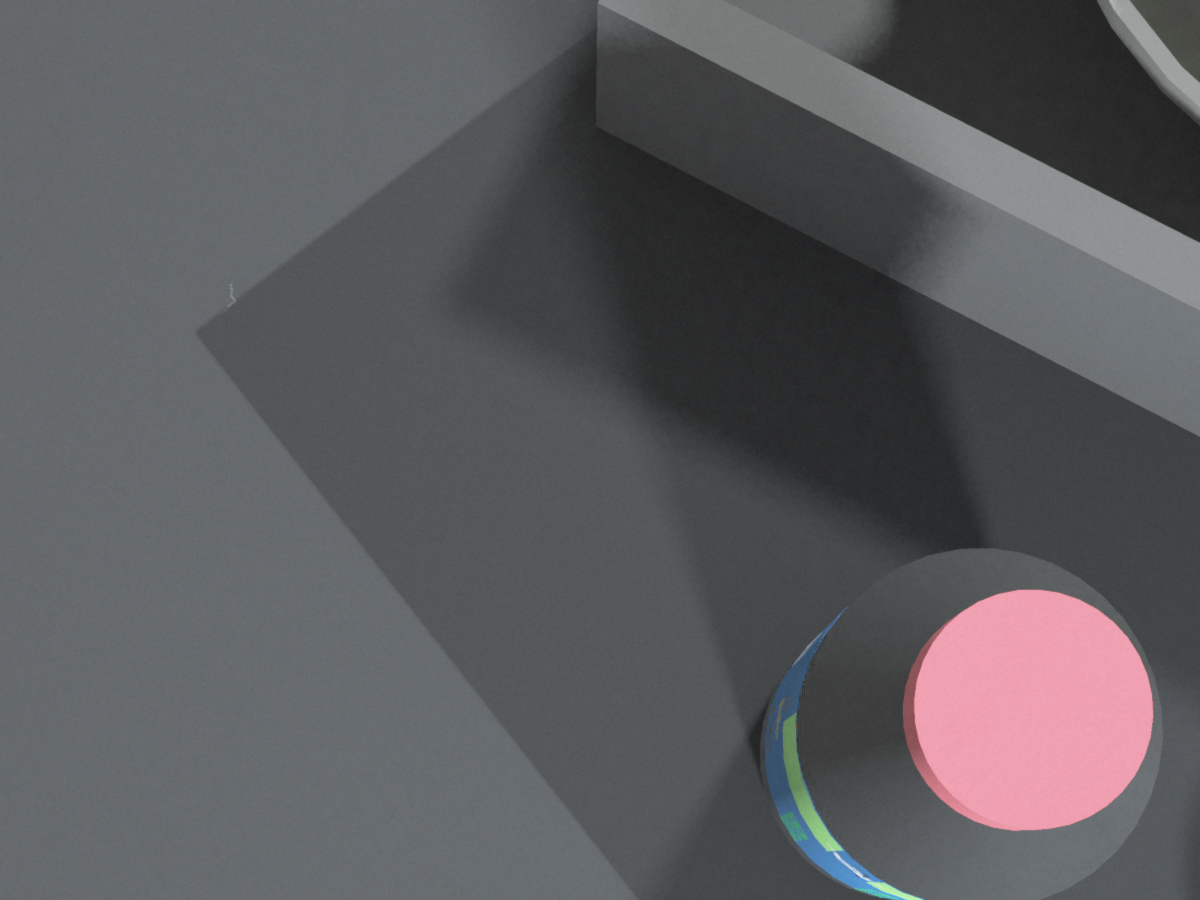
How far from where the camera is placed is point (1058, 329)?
49.2cm

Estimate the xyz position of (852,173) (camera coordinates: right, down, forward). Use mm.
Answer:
(41, -45, 465)

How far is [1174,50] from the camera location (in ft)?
1.62

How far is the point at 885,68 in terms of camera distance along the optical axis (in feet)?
1.70

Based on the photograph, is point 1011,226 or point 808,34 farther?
point 808,34

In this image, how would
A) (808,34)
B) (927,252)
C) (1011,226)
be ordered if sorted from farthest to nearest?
(808,34), (927,252), (1011,226)

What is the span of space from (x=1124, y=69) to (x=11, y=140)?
204 millimetres

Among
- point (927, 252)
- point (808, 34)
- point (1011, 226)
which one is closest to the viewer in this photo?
point (1011, 226)

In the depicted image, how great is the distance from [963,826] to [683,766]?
13.1 centimetres

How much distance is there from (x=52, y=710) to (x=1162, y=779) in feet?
0.65

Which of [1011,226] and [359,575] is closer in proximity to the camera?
[1011,226]

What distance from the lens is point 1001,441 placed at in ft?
1.68

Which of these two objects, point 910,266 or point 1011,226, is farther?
point 910,266

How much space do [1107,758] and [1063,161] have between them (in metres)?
0.19

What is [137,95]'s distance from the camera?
1.710ft

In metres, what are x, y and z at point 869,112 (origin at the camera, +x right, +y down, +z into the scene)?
(0.042, -0.053, 0.444)

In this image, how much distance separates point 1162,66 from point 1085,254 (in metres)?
0.04

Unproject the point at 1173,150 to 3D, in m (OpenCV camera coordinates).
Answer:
(0.104, -0.054, 0.517)

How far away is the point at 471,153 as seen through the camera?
0.52 m

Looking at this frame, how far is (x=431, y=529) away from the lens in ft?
1.67

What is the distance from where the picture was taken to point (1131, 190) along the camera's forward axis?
20.32 inches

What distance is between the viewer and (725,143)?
48.7 cm

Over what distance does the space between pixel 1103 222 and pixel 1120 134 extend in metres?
0.08
